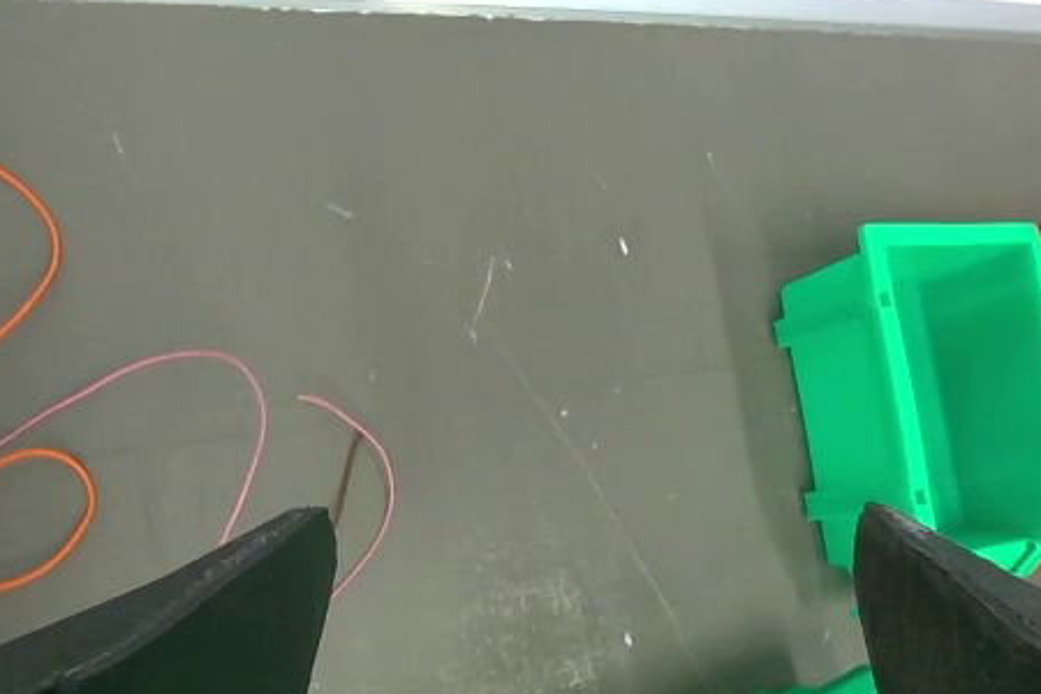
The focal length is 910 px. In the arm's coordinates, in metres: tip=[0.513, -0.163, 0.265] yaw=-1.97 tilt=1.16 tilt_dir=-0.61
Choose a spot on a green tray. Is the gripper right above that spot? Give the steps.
Green tray: at (942, 412)
Where the gripper would land: (339, 588)
Gap right in the image ≈ 0.328 m
Gap up in the image ≈ 0.106 m
Image right, in the arm's axes = (cos(yaw), sin(yaw)) = (cos(-1.97), sin(-1.97)) = (-0.389, -0.921)
Image up, in the arm's axes = (-sin(yaw), cos(yaw)) = (0.921, -0.389)
Move = gap right × image right + gap up × image up = 0.328 × (-0.389, -0.921) + 0.106 × (0.921, -0.389) = (-0.030, -0.343) m
Target = tip + move = (0.513, -0.163) + (-0.030, -0.343) = (0.483, -0.506) m
Length of the move = √((-0.030)² + (-0.343)²) = 0.344 m
Lined up (within 0.02 m)? 0.344 ≥ 0.02, so no
